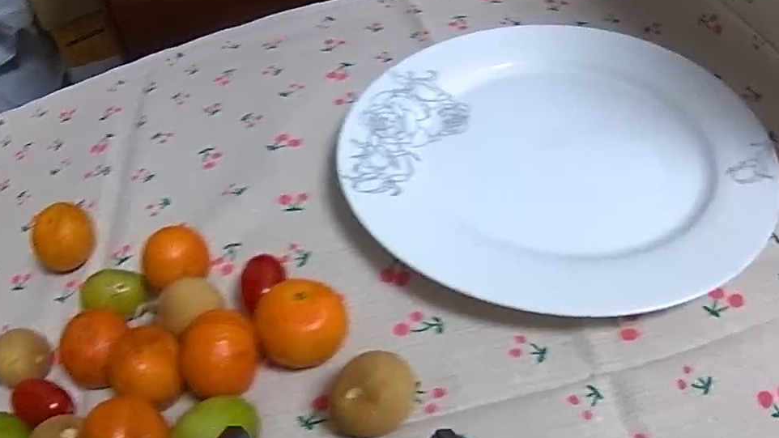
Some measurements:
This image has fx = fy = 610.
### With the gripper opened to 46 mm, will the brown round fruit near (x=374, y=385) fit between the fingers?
Yes.

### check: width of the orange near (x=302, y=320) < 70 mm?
Yes.

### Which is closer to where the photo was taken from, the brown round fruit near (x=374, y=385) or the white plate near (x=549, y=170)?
brown round fruit

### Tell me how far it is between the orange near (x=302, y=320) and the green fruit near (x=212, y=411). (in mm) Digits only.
44

